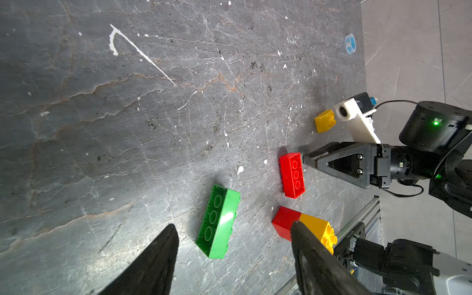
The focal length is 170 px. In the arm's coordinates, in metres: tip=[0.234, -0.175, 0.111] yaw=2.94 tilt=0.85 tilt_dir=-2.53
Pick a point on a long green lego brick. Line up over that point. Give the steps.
Long green lego brick: at (215, 231)
Going straight down, the gripper lands at: (177, 201)
Error right in the image ≈ 0.029 m
Error up in the image ≈ -0.027 m
Image right, in the arm's axes = (cos(yaw), sin(yaw)) = (cos(2.94), sin(2.94)) = (-0.980, 0.200)
Image up, in the arm's axes = (-sin(yaw), cos(yaw)) = (-0.200, -0.980)
Move = error right × image right + error up × image up = 0.029 × (-0.980, 0.200) + (-0.027) × (-0.200, -0.980) = (-0.023, 0.032) m
Goal = tip + move = (0.234, -0.175) + (-0.023, 0.032) = (0.211, -0.143) m
Length of the move = √((-0.023)² + 0.032²) = 0.039 m
Lined up to begin with (within 0.02 m)? 0.039 ≥ 0.02, so no
